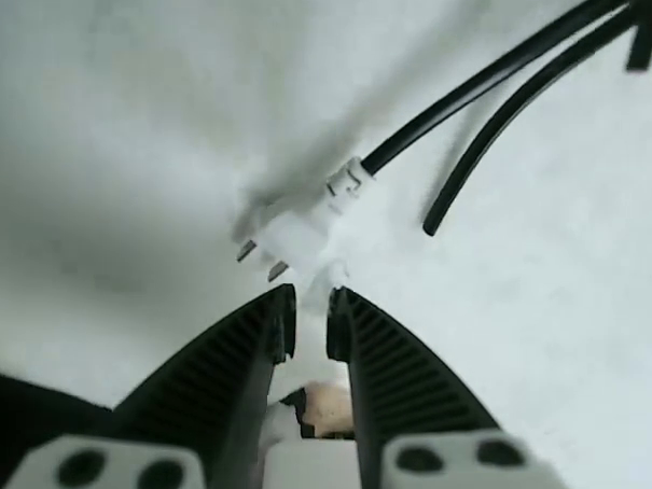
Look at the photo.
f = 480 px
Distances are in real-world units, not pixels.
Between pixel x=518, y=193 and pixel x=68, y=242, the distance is 14 centimetres.
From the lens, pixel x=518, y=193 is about 14 centimetres away.
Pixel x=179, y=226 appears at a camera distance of 15 centimetres.
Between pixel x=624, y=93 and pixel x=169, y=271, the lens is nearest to pixel x=624, y=93.
